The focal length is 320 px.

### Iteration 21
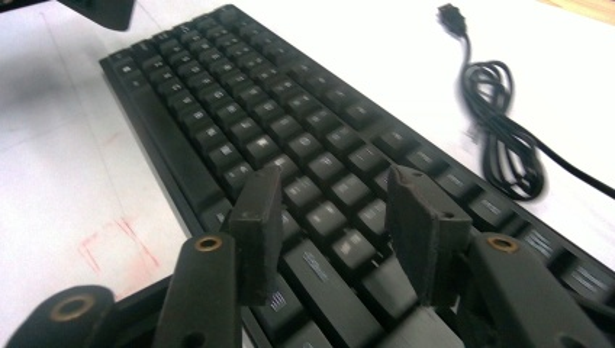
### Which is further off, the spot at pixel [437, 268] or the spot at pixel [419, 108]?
The spot at pixel [419, 108].


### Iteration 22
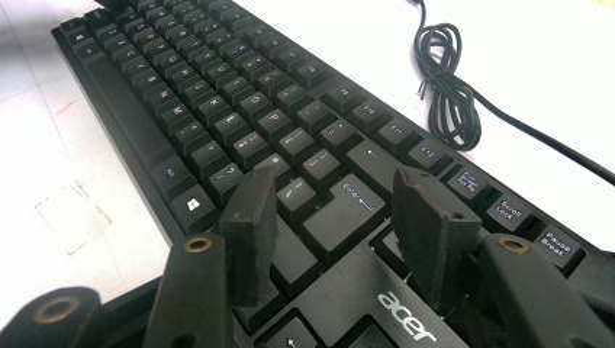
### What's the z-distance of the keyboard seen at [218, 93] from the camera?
19.0 cm.

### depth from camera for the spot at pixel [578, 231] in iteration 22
14.6 cm.

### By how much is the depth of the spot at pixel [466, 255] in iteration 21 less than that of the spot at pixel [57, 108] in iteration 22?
14.5 cm.

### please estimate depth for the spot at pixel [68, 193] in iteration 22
17.3 cm.

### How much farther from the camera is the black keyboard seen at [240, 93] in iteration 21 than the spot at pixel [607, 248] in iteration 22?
6.8 cm.

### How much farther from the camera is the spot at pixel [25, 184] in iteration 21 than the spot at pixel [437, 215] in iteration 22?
12.5 cm.

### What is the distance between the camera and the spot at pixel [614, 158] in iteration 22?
16.9 cm.

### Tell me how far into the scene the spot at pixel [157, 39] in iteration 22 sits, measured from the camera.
22.1 cm.

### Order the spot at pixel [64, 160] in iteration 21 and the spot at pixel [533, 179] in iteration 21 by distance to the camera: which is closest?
The spot at pixel [533, 179] in iteration 21.

